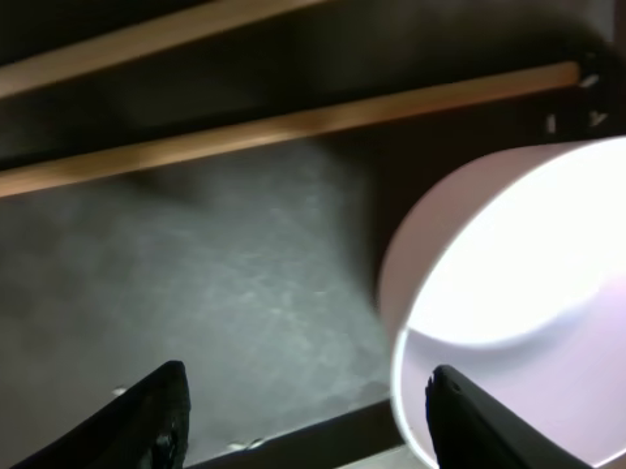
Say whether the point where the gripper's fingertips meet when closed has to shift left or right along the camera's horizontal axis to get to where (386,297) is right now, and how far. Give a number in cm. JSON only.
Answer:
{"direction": "right", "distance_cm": 2.6}

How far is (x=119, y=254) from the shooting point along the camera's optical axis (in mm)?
137

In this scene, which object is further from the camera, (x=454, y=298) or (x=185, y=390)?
(x=454, y=298)

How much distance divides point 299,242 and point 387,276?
0.032m

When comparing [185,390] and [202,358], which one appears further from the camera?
[202,358]

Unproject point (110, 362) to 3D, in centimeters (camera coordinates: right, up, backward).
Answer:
(-7.3, -4.6, -15.0)

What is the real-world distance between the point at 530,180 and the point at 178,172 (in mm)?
99

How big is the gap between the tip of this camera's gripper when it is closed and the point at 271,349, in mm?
68

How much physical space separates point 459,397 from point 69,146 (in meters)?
0.122

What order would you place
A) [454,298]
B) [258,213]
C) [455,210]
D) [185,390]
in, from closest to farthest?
[185,390] < [455,210] < [258,213] < [454,298]

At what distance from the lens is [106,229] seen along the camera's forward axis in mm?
133

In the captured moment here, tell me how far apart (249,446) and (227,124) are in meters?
0.131

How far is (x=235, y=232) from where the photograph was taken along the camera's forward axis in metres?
0.142

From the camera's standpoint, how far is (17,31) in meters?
0.111

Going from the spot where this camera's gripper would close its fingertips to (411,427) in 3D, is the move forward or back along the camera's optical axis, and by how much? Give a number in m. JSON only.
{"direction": "forward", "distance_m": 0.029}

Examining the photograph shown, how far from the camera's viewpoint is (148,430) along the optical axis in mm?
73

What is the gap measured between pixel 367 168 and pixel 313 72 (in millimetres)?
36

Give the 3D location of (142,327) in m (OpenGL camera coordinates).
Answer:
(-0.060, -0.033, -0.148)

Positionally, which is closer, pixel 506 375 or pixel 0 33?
pixel 0 33

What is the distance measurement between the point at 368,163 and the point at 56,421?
0.147 metres

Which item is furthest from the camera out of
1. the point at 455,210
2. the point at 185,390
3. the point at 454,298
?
the point at 454,298

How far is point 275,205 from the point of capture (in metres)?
0.141

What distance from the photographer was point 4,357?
14.2 centimetres

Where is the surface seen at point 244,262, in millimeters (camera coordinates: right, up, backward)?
(-24, -10, -146)

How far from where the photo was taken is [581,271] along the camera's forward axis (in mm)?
166

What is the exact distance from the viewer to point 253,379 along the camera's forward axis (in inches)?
6.48

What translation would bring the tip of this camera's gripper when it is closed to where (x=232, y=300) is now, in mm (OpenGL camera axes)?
(-27, 10, -56)
